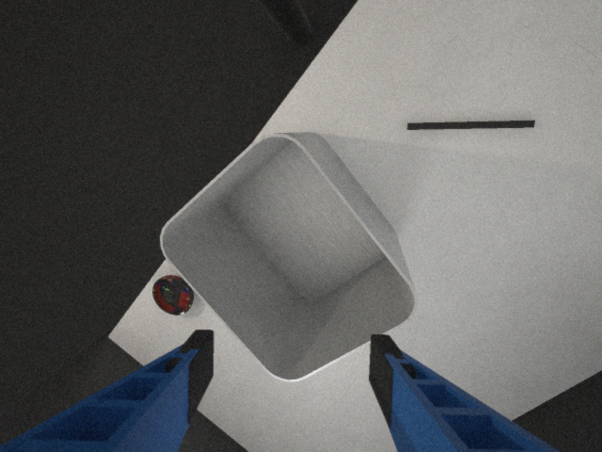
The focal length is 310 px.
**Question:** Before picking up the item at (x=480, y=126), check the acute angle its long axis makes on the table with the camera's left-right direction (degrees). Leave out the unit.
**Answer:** 1

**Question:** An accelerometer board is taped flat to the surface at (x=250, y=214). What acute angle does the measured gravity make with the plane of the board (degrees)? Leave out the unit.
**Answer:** 90

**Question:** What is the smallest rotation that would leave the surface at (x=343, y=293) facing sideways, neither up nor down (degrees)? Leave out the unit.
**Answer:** 0

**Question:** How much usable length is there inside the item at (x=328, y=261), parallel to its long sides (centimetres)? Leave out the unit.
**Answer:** 26.1

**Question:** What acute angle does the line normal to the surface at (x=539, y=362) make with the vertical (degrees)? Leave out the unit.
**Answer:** 0

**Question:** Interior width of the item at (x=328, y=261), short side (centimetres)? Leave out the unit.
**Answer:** 22.0

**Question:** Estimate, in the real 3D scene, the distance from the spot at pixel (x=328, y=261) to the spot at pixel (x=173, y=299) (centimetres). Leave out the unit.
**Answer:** 35.3

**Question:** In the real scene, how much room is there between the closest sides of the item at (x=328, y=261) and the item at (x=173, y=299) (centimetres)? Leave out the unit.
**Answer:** 16.9

